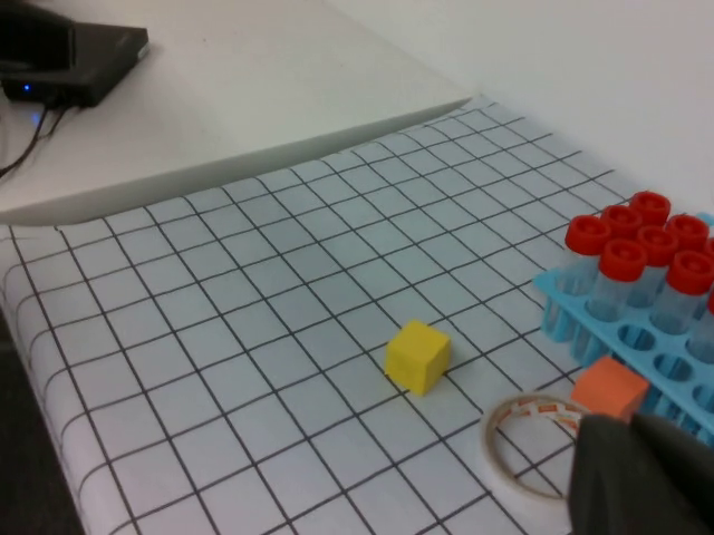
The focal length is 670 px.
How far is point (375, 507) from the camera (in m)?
0.40
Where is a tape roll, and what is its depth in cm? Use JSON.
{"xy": [539, 509], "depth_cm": 39.0}
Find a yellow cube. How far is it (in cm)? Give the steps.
Location: (417, 353)
Opposite edges: (401, 385), (433, 328)
Span in pixels = √((433 - 401)² + (385 - 328)²) = 65 px
Physical span ≈ 4.6 cm
Depth = focal length · physical span / span in pixels = 670 · 4.6 / 65 = 47.4 cm
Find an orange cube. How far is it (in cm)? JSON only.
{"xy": [608, 387], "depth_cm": 41.6}
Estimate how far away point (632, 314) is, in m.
0.45
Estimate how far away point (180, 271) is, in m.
0.58
